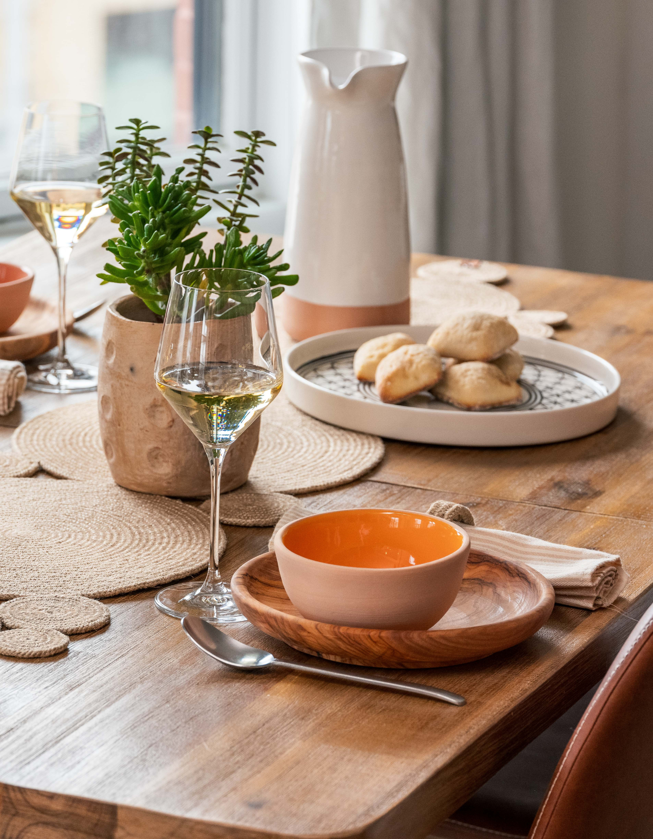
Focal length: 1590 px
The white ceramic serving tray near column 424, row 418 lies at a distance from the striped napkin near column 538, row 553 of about 26 centimetres.
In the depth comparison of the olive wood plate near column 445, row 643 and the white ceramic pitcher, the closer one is the olive wood plate.
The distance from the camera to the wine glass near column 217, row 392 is 103 centimetres.
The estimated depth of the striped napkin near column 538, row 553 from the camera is 110 centimetres.
